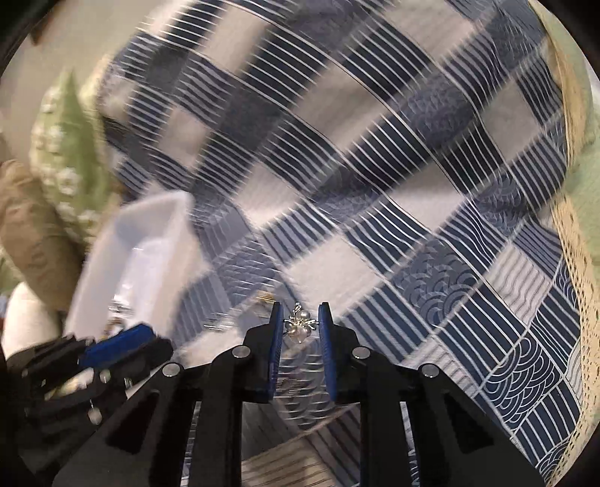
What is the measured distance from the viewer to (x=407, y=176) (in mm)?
229

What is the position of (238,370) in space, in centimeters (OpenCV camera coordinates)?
(-2.1, 4.3, 7.1)

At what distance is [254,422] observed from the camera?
16.9cm

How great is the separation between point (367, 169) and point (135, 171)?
369 mm

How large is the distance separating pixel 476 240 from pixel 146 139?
1.464 ft

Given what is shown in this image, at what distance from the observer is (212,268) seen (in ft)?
0.901

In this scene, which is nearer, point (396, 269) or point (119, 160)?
point (396, 269)

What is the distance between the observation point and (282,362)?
7.72 inches

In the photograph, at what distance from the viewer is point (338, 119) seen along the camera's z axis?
0.212 meters

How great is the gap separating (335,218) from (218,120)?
0.184 meters

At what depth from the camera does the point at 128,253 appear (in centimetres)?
33.2

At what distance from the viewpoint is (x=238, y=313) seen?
0.234m

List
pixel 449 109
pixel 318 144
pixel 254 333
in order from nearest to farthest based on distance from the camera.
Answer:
pixel 254 333 < pixel 449 109 < pixel 318 144

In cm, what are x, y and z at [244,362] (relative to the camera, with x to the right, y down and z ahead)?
(-1.9, 4.1, 7.4)

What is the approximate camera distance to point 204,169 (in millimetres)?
290

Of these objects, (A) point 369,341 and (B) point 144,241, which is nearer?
(A) point 369,341

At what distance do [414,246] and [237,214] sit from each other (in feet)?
0.753
